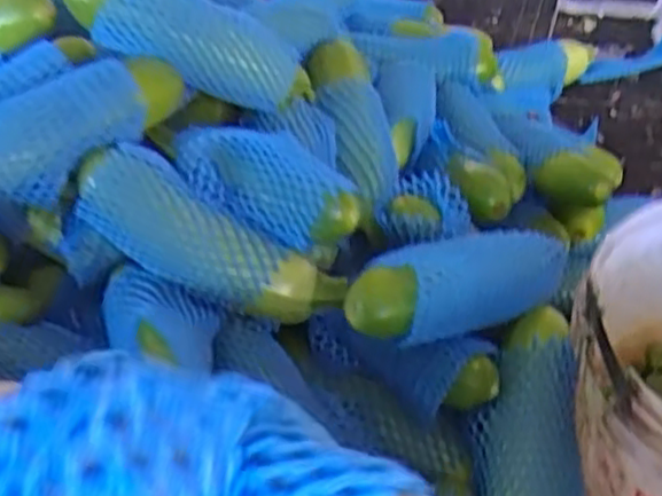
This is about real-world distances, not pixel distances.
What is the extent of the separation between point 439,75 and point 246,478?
84.1cm

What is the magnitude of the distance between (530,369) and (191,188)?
0.280m

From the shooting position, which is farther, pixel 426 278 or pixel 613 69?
pixel 613 69

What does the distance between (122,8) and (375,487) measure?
1.916 ft

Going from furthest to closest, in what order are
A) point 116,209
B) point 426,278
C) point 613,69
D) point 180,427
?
point 613,69, point 116,209, point 426,278, point 180,427

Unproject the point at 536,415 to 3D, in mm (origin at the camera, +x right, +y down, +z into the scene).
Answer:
(145, 118, 581)

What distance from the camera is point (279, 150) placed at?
61.7 cm

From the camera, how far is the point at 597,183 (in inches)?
29.77

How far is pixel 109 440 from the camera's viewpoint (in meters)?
0.159

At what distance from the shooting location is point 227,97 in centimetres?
71.6

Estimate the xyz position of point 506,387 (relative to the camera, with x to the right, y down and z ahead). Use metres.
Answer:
(0.126, 0.101, 0.593)

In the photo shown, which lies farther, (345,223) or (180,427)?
(345,223)

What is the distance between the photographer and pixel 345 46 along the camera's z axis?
2.547 feet

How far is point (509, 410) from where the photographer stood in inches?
23.09

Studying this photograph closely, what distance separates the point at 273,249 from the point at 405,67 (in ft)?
1.273

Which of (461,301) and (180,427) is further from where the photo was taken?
(461,301)

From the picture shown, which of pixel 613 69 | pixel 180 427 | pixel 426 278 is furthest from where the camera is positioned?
pixel 613 69

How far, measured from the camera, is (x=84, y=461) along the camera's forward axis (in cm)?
15.7

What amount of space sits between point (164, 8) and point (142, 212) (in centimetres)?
16.7

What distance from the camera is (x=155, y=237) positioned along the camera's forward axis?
0.611 m

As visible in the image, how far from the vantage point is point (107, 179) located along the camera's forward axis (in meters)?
0.605

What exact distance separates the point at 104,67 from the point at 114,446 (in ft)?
1.738

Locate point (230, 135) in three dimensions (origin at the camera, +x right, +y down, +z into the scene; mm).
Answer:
(-75, -84, 631)
